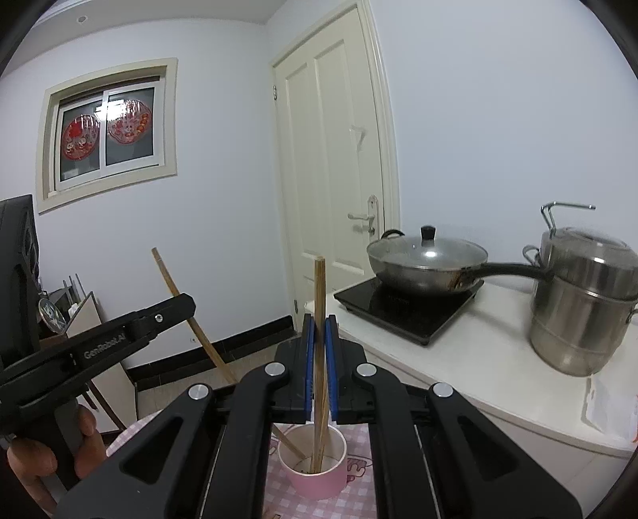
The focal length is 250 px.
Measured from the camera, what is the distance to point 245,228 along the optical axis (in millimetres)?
1571

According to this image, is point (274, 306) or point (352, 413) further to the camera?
point (274, 306)

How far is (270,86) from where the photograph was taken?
54.89 inches

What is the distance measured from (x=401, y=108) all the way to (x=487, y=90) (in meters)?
0.34

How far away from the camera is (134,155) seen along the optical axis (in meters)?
1.12

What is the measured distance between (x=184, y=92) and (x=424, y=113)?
55.49 inches

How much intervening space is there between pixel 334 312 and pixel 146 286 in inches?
49.95

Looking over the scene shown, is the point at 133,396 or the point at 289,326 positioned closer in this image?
the point at 133,396

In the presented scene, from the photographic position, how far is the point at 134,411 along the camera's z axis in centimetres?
95.2

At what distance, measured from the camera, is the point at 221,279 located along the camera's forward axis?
1538 millimetres

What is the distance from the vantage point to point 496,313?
0.49 m

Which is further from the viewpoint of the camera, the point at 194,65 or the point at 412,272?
the point at 194,65

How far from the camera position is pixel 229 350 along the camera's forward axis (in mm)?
1639

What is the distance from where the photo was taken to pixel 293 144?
1.36 metres

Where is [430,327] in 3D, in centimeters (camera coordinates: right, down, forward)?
(21.6, 13.0, 42.8)

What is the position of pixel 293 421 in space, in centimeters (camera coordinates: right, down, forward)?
(-0.7, 5.0, 6.4)

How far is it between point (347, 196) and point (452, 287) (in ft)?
2.50

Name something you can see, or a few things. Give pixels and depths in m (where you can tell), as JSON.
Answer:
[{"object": "steel steamer pot", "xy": [582, 311]}, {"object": "lidded wok", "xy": [427, 260], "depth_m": 0.538}, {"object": "white counter", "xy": [499, 339], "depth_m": 0.395}]
